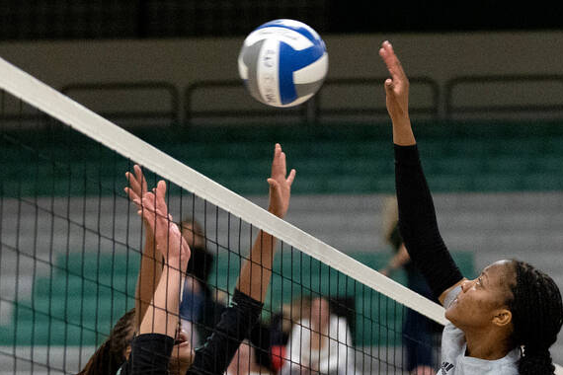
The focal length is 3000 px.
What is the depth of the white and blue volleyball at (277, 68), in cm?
999.6
